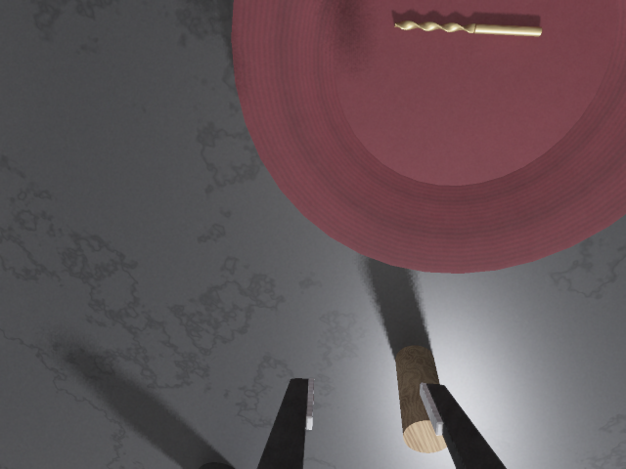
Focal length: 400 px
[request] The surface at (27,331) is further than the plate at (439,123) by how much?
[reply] 4.0 inches
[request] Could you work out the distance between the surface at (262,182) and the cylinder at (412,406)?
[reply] 6.1 inches
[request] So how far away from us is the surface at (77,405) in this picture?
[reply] 13.2 inches
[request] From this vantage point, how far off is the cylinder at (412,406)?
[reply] 9.0 inches
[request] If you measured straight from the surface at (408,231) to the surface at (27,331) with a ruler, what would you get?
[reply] 11.6 inches
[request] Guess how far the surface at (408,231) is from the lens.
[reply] 8.7 inches
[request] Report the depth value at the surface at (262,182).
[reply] 9.1 inches
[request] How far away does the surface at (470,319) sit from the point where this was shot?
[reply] 10.1 inches
